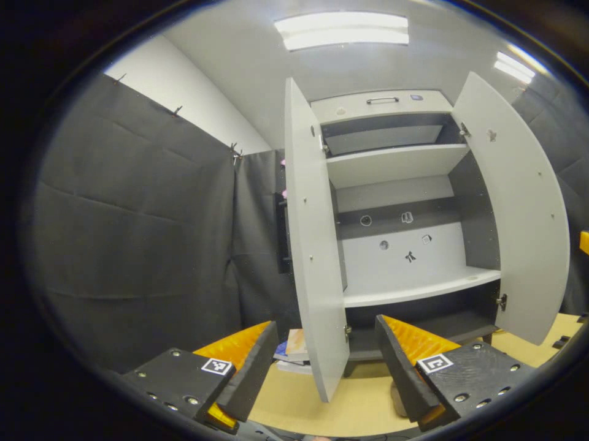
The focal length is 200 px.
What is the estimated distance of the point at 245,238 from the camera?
1.092 m

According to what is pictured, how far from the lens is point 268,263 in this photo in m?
1.028

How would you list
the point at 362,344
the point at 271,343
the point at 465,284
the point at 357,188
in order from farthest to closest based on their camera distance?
the point at 357,188, the point at 362,344, the point at 465,284, the point at 271,343

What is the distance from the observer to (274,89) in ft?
4.943

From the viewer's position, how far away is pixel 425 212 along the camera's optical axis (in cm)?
67.0

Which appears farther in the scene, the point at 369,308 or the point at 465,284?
the point at 369,308

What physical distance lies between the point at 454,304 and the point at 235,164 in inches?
59.78

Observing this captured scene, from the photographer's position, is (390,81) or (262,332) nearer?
(262,332)

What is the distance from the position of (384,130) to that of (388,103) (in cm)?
12.3

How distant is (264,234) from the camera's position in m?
1.078

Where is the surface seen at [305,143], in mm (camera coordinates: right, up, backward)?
(17, 168, -346)

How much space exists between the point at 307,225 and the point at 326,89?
196.9 cm

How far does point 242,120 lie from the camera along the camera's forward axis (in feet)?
5.921

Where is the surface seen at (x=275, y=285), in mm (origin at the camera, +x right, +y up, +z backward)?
(-110, -389, -991)

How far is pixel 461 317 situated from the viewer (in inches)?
16.74

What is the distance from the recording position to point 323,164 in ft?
1.606

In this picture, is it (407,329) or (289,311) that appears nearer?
(407,329)

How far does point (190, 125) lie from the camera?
0.908 meters

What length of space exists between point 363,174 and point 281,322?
0.924 metres

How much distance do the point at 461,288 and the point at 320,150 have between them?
1.882 ft

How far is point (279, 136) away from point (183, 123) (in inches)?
65.59

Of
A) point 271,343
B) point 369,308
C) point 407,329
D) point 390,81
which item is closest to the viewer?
point 407,329

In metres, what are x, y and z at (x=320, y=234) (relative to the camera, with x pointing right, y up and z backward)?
(0.045, -0.029, -0.340)
